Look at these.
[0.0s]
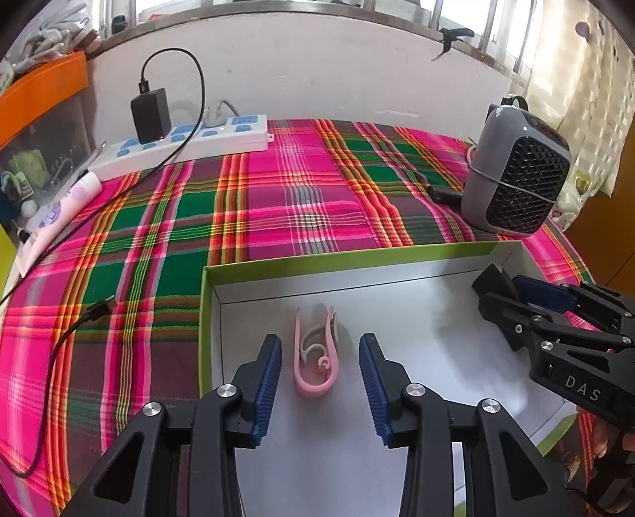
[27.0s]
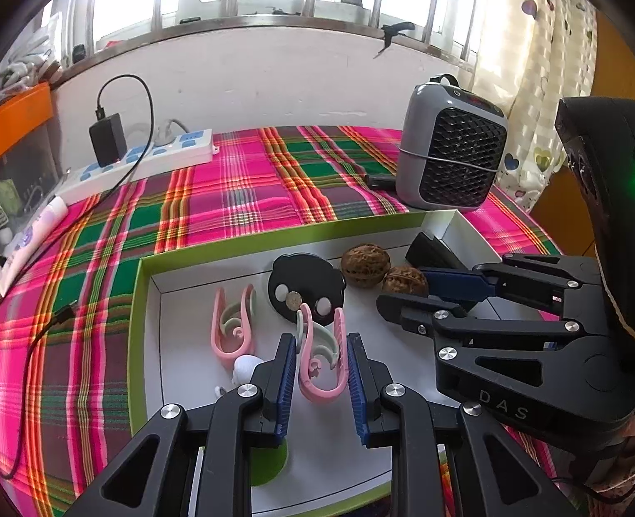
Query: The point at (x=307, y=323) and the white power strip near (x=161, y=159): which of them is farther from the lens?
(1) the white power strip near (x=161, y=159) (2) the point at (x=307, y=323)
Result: (1) the white power strip near (x=161, y=159)
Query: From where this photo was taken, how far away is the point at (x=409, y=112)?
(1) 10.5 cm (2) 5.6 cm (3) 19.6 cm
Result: (3) 19.6 cm
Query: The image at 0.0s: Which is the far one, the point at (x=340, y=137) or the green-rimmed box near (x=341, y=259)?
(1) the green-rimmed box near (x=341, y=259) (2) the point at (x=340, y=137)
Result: (2) the point at (x=340, y=137)
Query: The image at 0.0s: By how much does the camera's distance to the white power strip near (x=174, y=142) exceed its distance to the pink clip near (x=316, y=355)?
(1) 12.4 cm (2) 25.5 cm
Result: (1) 12.4 cm
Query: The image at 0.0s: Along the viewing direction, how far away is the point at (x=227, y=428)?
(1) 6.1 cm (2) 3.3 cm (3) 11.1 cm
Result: (1) 6.1 cm
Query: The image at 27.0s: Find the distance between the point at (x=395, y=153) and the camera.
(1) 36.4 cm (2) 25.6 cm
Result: (1) 36.4 cm
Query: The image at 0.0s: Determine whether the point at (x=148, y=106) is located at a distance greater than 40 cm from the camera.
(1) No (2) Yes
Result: (1) No
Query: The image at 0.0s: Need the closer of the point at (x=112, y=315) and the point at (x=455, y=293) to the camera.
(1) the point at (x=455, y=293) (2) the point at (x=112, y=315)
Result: (2) the point at (x=112, y=315)
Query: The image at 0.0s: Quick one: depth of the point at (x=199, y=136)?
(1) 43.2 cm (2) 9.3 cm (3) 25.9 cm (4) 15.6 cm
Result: (3) 25.9 cm
